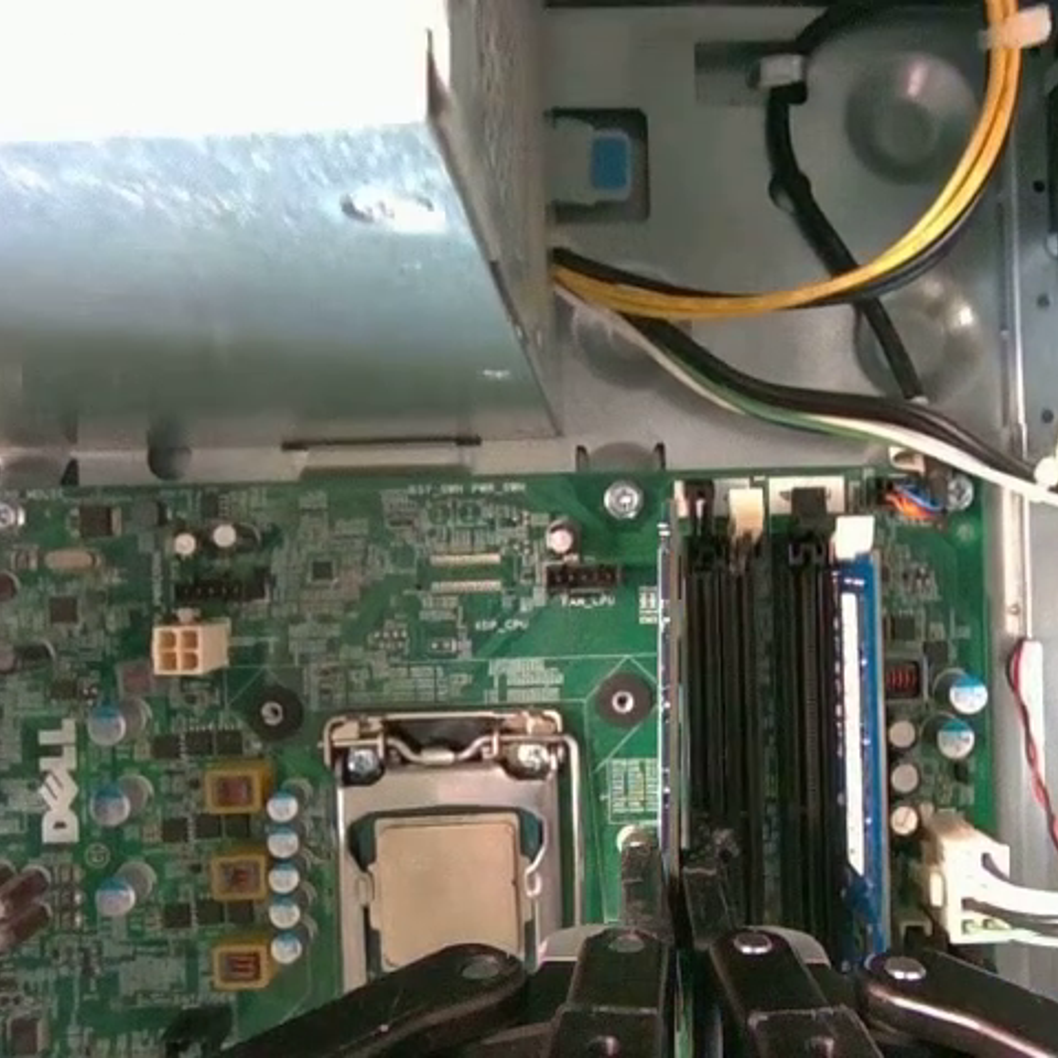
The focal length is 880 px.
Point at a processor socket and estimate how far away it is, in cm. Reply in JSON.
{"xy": [448, 871], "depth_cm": 18.2}
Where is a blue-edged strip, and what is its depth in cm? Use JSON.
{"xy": [858, 730], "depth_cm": 16.6}
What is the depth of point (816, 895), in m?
0.182
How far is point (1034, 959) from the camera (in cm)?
20.3
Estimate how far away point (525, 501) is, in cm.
18.9
